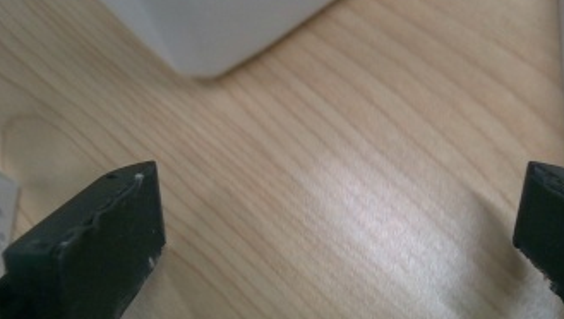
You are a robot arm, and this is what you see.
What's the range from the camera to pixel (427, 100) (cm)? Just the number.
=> 11.8
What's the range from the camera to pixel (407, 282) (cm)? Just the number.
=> 9.7
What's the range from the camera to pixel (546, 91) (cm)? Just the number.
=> 11.7
